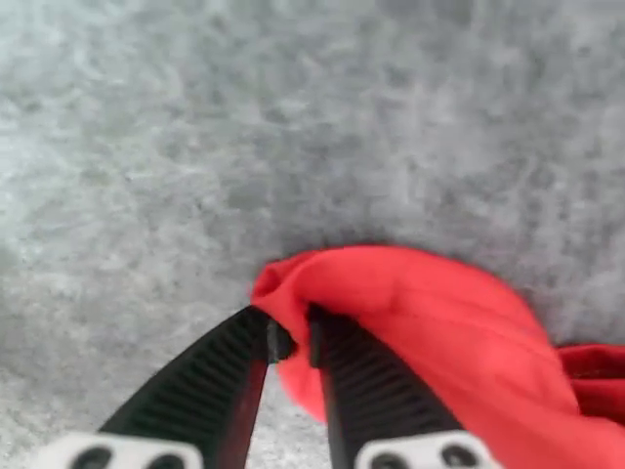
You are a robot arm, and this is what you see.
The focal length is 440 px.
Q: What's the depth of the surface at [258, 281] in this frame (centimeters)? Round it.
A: 11 cm
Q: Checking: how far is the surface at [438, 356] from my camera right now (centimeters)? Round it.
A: 11 cm
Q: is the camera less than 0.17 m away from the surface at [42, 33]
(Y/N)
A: Y
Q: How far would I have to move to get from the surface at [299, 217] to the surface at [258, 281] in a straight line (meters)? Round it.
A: 0.02 m
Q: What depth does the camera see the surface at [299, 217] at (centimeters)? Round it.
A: 10 cm
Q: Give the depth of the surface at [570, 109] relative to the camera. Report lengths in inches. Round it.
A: 3 in
